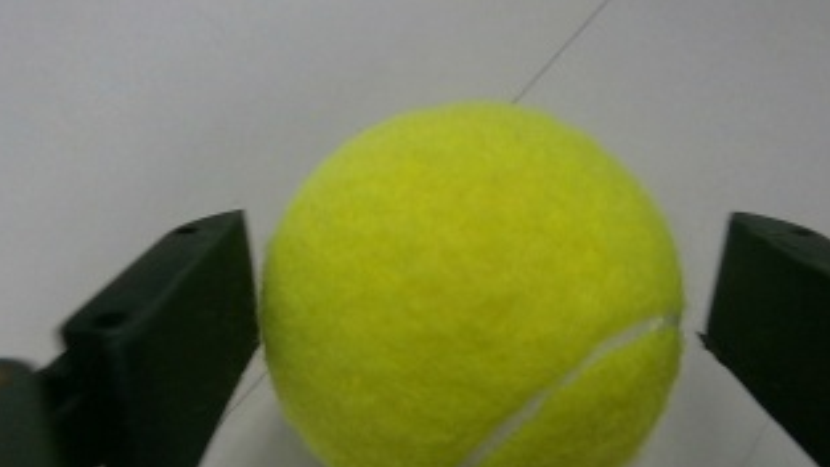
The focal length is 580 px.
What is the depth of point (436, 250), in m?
0.064
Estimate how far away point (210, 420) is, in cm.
8.0
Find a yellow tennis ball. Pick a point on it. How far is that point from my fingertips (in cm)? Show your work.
Where the fingertips would meet: at (472, 269), depth ≈ 10.8 cm
Yellow tennis ball: at (473, 287), depth ≈ 6.4 cm
Forward = object depth − fingertip depth = 6.4 − 10.8 = -4.4 cm
Right of the fingertips ≈ -0.2 cm
Down from the fingertips ≈ 0.4 cm
Distance = √(forward² + right² + down²) = √((-4.4)² + (-0.2)² + 0.4²) = 4.4 cm
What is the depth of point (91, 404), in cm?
6.7
